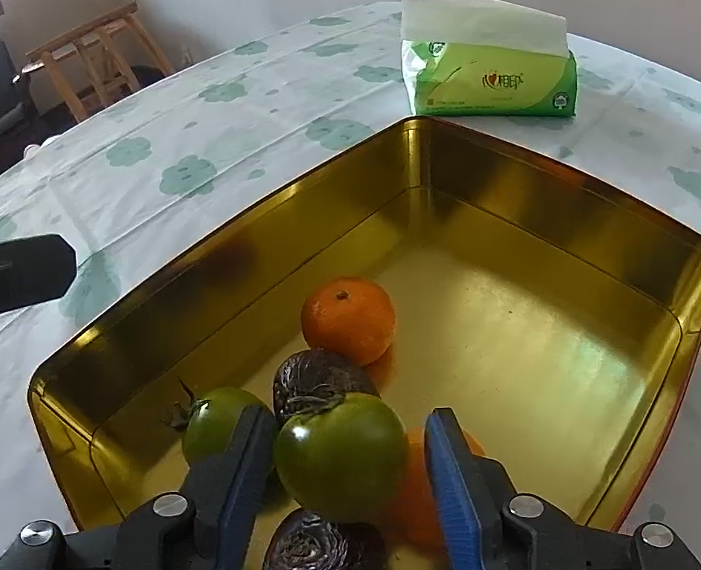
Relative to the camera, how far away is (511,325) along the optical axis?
0.641 ft

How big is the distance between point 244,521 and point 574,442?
0.130 metres

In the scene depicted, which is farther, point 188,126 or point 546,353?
point 188,126

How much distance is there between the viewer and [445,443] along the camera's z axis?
9.9 centimetres

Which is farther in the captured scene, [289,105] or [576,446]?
[289,105]

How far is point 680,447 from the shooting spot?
0.142m

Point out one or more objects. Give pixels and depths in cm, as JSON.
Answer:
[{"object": "green tomato", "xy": [340, 458], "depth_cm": 11.0}]

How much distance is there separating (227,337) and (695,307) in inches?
8.54

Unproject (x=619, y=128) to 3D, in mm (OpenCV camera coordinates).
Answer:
(221, -130, 313)

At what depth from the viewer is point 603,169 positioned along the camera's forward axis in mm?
274

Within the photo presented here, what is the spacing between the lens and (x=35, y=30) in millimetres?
1840

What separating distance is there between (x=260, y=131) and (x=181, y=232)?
129 mm

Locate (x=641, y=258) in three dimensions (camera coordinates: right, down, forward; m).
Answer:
(0.137, -0.014, 0.184)

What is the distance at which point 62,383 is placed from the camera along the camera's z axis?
5.98 inches

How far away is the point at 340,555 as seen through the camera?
0.362 ft

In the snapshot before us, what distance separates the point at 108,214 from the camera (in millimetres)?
303

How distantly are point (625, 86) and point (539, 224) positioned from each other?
29.2 cm

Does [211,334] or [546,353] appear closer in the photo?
[546,353]
